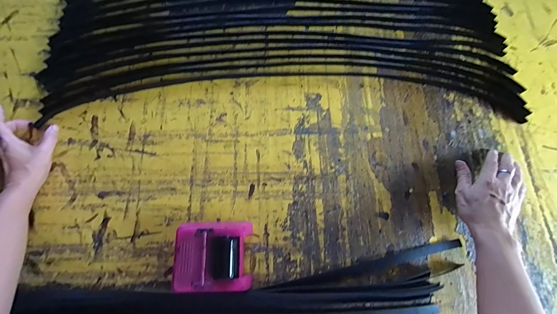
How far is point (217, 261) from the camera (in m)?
0.364
